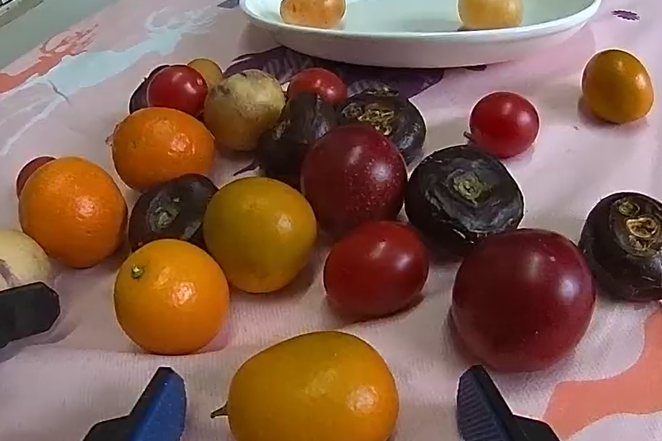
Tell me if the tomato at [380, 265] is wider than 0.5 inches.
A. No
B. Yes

B

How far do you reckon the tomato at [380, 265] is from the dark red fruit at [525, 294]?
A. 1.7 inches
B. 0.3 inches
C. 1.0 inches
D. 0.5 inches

A

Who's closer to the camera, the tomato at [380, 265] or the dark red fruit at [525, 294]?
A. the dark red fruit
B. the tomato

A

